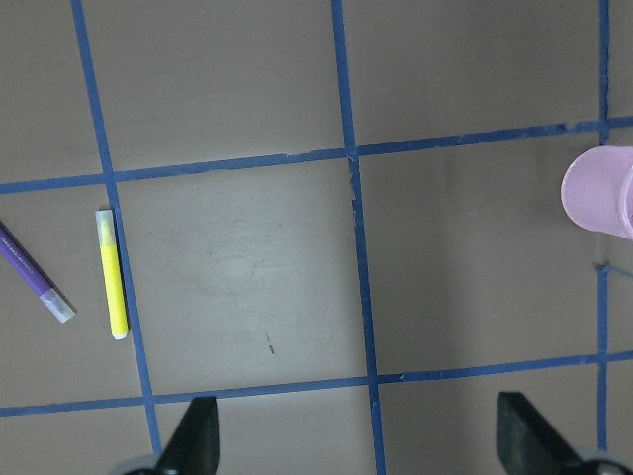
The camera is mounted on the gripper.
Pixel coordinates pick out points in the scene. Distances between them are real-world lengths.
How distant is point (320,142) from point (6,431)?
Measured in 3D, the distance from point (6,431) to point (320,142) is 46.6 centimetres.
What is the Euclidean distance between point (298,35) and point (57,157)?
Between point (298,35) and point (57,157), the distance is 26.2 centimetres.
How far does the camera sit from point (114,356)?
Judging by eye, point (114,356) is 48.5 centimetres from the camera.
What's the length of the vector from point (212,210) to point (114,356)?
Straight-line distance, point (212,210) to point (114,356): 19.1 centimetres.
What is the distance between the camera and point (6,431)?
Relative to the camera, point (6,431) sits at a depth of 50.2 centimetres.
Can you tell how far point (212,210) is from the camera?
Along the camera's viewing axis, point (212,210) is 45.6 centimetres out.
